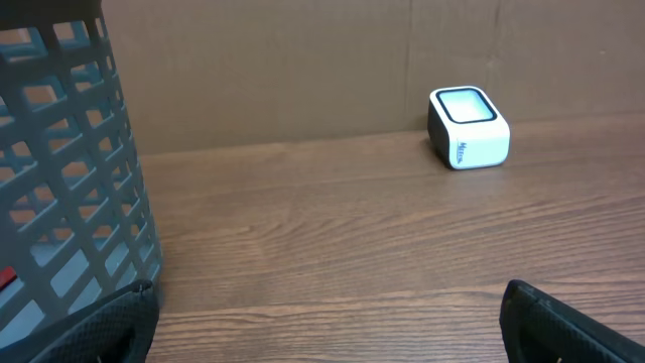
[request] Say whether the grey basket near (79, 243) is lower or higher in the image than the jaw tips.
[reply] higher
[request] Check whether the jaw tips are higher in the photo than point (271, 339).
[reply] yes
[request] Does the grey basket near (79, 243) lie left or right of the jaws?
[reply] left
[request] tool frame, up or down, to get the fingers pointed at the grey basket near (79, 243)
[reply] down
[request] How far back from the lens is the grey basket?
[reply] 0.190m
